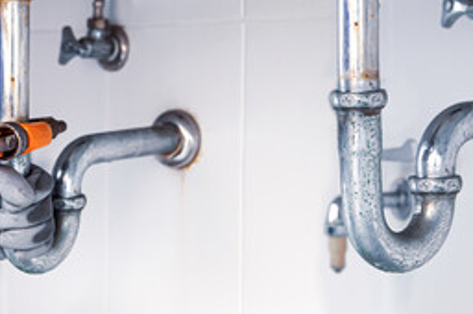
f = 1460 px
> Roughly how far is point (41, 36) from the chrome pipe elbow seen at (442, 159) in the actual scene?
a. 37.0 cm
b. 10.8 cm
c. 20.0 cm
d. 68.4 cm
d
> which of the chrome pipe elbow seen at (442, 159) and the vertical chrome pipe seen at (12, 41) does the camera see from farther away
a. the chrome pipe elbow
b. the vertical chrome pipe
b
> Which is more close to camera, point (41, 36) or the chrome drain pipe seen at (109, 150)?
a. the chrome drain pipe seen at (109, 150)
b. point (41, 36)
a
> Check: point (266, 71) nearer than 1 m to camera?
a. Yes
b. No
b
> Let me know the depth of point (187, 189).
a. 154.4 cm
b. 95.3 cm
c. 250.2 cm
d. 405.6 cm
a
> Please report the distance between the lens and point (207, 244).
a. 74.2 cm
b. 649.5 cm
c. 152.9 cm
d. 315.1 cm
c
